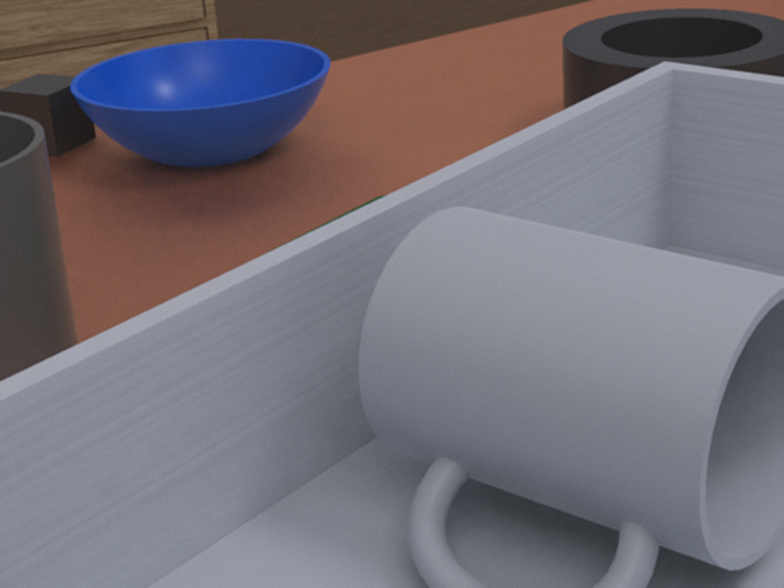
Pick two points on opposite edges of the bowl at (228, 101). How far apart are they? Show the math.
Physical span: about 11.1 cm
Edges: (87, 114), (319, 93)
Span in the image = sqrt((319 - 87)^2 + (114 - 93)^2) = 233 px
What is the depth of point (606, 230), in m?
0.55
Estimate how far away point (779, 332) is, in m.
0.39
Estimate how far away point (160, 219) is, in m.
0.66
